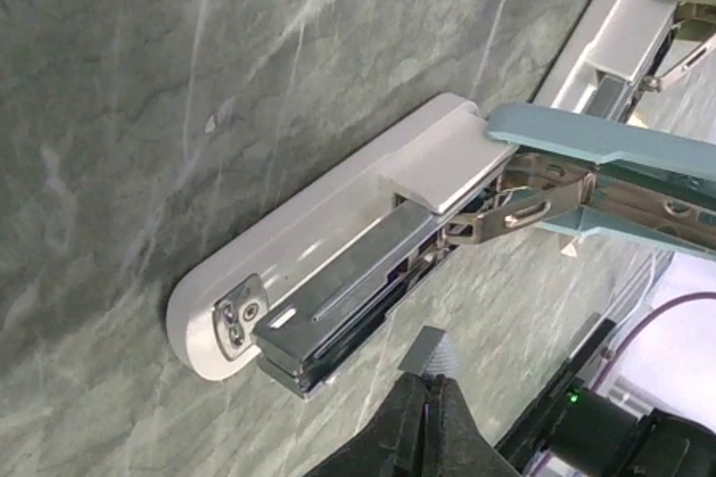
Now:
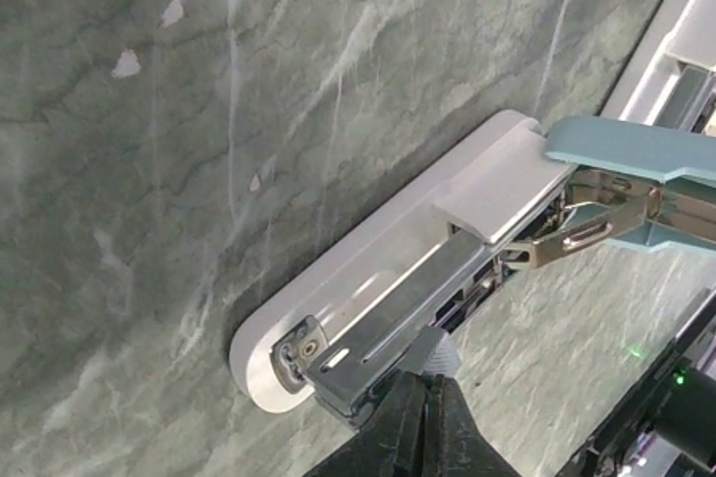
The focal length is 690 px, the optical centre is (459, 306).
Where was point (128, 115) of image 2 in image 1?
[92, 22]
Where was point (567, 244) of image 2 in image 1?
[508, 221]
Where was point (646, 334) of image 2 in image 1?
[546, 350]
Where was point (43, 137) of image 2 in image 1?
[1, 27]
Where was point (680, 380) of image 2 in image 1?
[573, 399]
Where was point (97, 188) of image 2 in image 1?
[51, 98]
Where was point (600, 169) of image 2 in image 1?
[539, 151]
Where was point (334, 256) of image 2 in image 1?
[280, 217]
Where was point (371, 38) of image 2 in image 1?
out of view
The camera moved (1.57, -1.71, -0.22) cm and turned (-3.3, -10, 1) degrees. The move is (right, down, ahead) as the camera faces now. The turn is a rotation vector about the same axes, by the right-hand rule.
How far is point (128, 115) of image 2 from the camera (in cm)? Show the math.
Same point in image 1: (92, 22)
Lens distortion: small
Without the rotation = (92, 22) rotated by (3.3, 10, -1) degrees = (223, 2)
Parallax in y = 2 − 115 = -113 px
Pixels from centre = 2 − 306 = -304 px
Depth = (focal length × move down − pixels from centre × move ahead) / parallax = (690 × (-1.71) − (-304) × (-0.22)) / (-113) = (-1179.9 − 66.88) / (-113) = -1246.78 / (-113) = 11.0 cm
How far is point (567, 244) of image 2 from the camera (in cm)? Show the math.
Same point in image 1: (508, 221)
Lens distortion: small
Without the rotation = (508, 221) rotated by (3.3, 10, -1) degrees = (631, 175)
Parallax in y = 175 − 244 = -69 px
Pixels from centre = 175 − 306 = -131 px
Depth = (focal length × move down − pixels from centre × move ahead) / parallax = (690 × (-1.71) − (-131) × (-0.22)) / (-69) = (-1179.9 − 28.82) / (-69) = -1208.72 / (-69) = 17.5 cm
